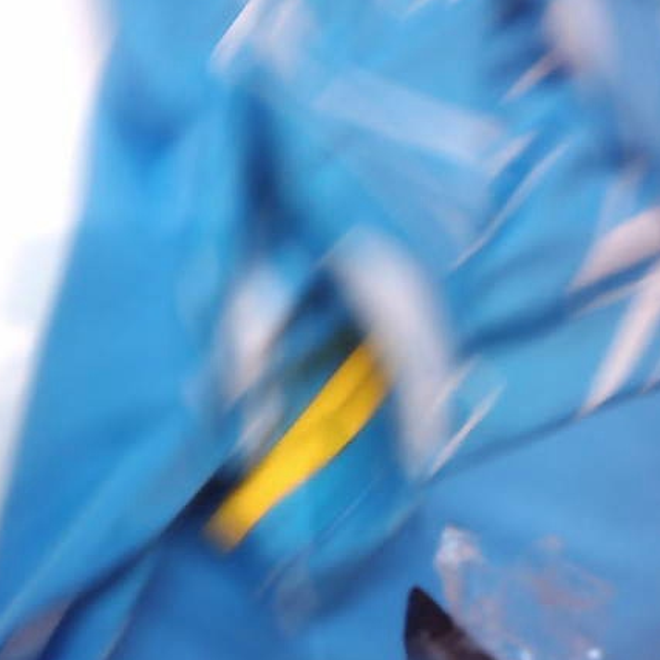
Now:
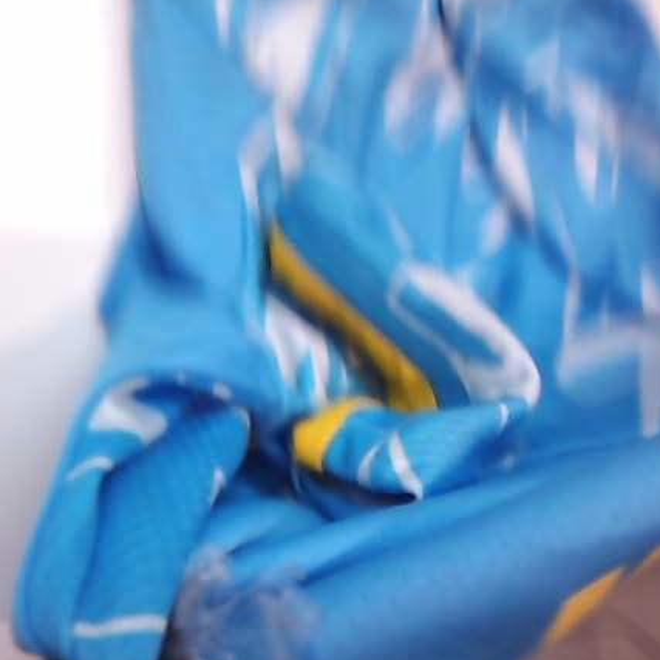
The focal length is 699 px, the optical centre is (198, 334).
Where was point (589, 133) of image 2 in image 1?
out of view
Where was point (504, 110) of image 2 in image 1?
out of view
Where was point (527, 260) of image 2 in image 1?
out of view
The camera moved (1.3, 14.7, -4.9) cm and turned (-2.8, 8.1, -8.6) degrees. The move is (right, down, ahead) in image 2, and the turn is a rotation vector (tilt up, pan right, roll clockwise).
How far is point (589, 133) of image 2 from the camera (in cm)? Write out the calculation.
In image 1: out of view, so can't triangulate
Estimated depth: about 31.7 cm
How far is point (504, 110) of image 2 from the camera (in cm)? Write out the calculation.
In image 1: out of view, so can't triangulate
Estimated depth: about 30.6 cm
